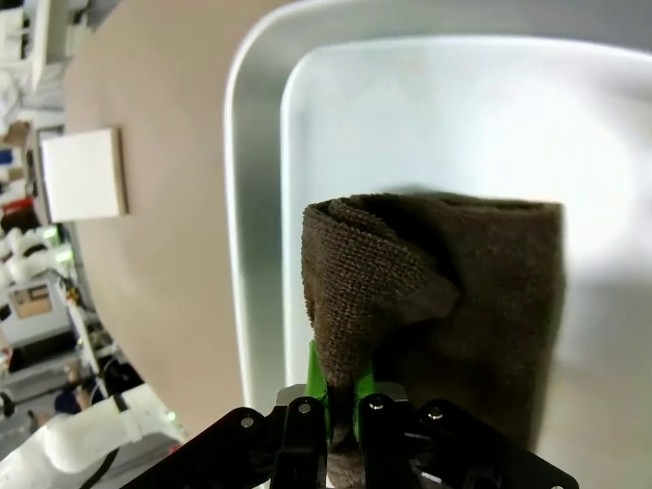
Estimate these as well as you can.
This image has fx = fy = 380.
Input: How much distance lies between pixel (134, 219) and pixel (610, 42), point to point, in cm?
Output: 44.7 centimeters
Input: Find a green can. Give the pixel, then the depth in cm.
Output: not in the image
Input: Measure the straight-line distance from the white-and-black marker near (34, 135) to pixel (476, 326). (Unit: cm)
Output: white-and-black marker not found
